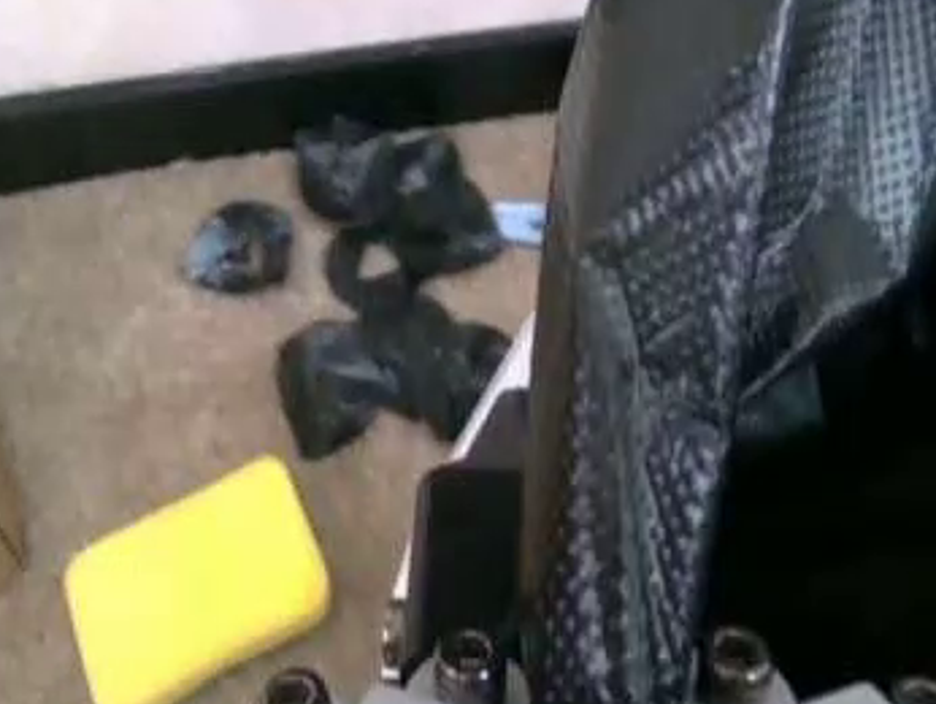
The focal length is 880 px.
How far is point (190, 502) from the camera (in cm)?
43.6
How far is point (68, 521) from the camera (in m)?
0.45
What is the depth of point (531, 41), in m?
0.56
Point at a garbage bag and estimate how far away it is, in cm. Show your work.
Position in the image: (239, 253)
Edges: (192, 238), (288, 254)
Apparent size = sqrt((288 - 192)^2 + (254 - 238)^2) = 97 px
True size ≈ 5.8 cm
Depth = focal length * true size / apparent size = 880 * 5.8 / 97 = 52.6 cm
